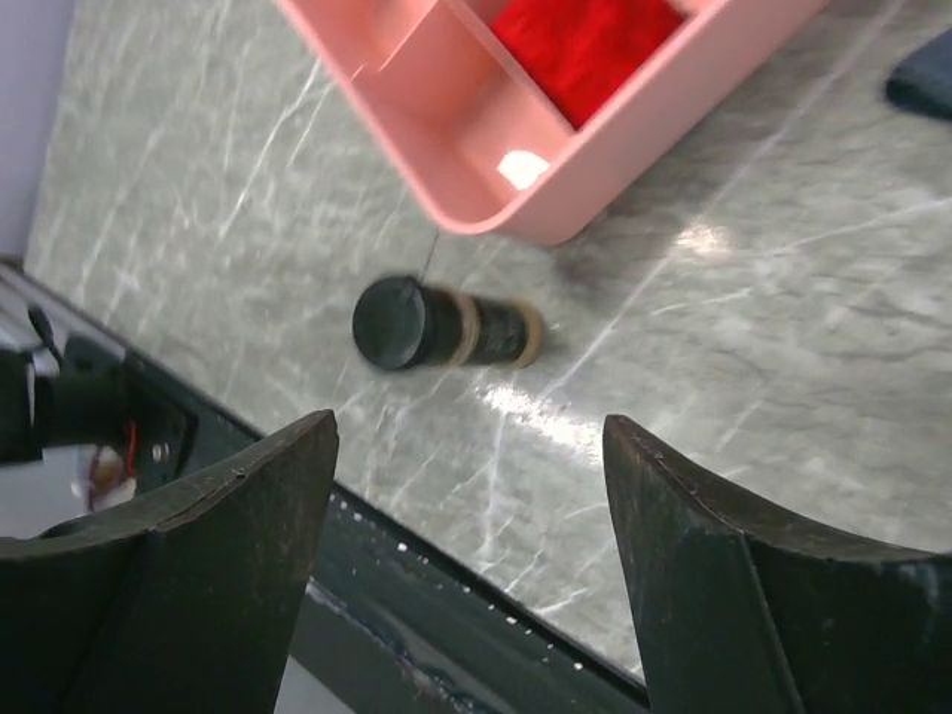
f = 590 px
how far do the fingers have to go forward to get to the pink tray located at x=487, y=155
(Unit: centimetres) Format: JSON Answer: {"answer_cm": 21.6}
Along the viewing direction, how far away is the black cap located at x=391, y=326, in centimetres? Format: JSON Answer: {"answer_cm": 22.9}
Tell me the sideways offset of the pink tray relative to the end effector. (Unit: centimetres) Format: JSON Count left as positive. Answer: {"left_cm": -0.3}
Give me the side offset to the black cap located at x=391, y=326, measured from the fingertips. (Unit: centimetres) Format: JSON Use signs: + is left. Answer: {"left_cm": 3.3}
